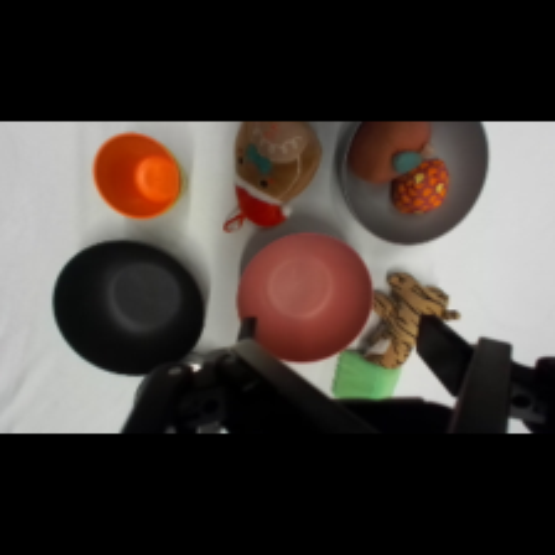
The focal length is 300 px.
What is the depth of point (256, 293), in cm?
41.6
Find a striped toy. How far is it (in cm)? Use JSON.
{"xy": [407, 320], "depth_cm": 40.2}
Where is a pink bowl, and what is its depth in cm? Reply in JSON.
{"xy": [305, 296], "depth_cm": 44.0}
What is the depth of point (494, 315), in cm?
48.5
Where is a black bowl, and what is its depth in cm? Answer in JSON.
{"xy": [127, 305], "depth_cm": 41.9}
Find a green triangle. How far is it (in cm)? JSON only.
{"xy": [365, 375], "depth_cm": 44.3}
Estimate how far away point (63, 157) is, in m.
0.37
